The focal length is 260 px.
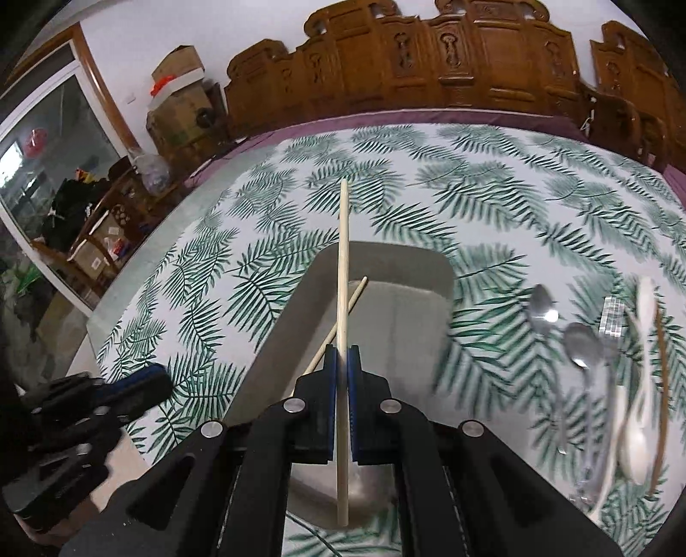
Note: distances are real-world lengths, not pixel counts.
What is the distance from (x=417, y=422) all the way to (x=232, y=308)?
0.289 meters

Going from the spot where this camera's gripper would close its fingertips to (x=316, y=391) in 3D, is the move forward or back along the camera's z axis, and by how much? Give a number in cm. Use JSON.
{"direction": "back", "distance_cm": 4.1}

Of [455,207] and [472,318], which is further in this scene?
[455,207]

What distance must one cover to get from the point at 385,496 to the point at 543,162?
51.6 cm

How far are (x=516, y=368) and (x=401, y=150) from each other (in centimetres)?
43.5

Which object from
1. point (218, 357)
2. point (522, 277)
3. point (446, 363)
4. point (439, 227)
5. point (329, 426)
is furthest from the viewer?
point (439, 227)

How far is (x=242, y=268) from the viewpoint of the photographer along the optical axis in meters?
0.356

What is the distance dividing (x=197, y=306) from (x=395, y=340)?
0.917 feet

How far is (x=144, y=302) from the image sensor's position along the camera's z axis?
16.11 inches

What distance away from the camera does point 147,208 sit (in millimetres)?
1045

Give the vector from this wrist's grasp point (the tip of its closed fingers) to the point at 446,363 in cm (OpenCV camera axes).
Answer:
(8.3, 2.3, 6.4)

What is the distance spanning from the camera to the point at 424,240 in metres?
0.285

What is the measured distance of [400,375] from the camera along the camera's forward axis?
0.652ft

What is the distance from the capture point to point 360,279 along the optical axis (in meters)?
0.267

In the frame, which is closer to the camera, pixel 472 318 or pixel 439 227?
pixel 472 318

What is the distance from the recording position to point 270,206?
45.3 centimetres

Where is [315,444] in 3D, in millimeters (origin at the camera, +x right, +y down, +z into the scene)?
(-7, 45, 67)

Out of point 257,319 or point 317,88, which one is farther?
point 317,88

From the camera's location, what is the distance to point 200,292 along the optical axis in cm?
35.5

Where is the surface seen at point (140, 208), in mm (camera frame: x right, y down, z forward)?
(-1004, -406, 992)

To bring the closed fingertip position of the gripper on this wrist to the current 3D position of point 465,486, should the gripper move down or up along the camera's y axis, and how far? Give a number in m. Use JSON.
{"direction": "down", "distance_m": 0.017}

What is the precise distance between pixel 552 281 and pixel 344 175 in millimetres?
371

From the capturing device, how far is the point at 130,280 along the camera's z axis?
0.505 m

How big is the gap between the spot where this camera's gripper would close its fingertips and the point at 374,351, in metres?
0.095

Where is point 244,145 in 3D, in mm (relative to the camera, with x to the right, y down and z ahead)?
(-601, -890, 1389)

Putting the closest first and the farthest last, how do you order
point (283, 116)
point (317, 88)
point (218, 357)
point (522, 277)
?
point (522, 277), point (218, 357), point (317, 88), point (283, 116)

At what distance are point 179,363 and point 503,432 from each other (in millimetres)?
352
